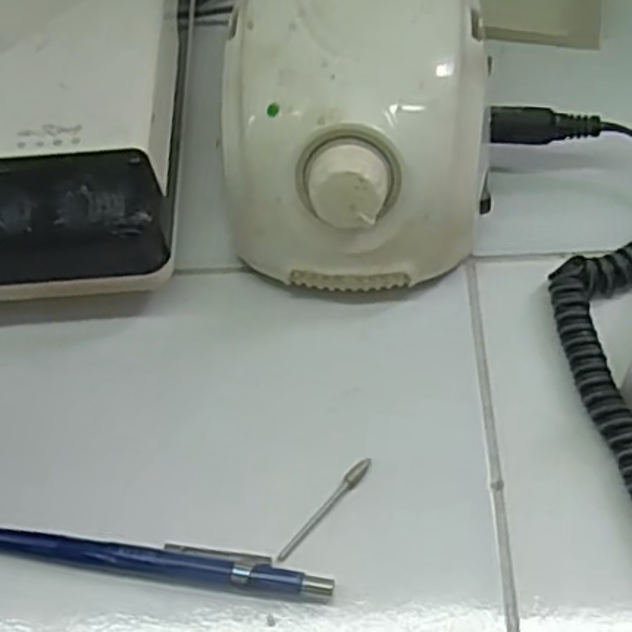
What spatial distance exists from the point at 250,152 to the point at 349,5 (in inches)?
2.57

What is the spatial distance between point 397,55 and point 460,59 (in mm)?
27

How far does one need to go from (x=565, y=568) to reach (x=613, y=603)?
0.018m

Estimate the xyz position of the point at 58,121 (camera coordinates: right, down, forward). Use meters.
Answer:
(-0.093, -0.070, 0.310)

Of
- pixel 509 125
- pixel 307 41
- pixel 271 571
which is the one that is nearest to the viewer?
pixel 271 571

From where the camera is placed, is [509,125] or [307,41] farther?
[509,125]

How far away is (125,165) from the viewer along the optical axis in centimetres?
30.2

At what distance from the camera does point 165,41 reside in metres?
0.342

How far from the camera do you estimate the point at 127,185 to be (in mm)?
301

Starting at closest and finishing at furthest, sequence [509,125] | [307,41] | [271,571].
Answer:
[271,571]
[307,41]
[509,125]

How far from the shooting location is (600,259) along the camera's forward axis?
1.079 ft

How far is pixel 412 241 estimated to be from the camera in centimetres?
31.8

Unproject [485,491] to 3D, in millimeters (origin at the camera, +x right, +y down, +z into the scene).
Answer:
(59, 61, 298)

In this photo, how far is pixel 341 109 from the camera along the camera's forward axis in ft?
0.990

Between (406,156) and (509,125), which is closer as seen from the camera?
(406,156)

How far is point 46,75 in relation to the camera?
325mm

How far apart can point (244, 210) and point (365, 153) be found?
0.056 meters

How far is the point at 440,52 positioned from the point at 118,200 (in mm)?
128

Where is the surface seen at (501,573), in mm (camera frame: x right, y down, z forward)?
(61, 85, 283)

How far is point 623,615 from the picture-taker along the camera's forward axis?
27.0 cm

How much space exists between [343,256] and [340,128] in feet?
0.159

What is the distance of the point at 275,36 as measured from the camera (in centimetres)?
31.2

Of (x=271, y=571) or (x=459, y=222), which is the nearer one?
(x=271, y=571)
